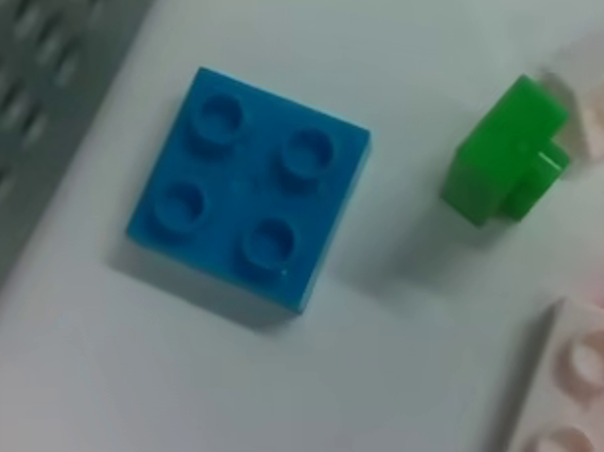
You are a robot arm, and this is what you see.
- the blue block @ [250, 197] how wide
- 3.1 cm
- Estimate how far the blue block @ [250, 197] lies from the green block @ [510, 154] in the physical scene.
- 4.4 cm
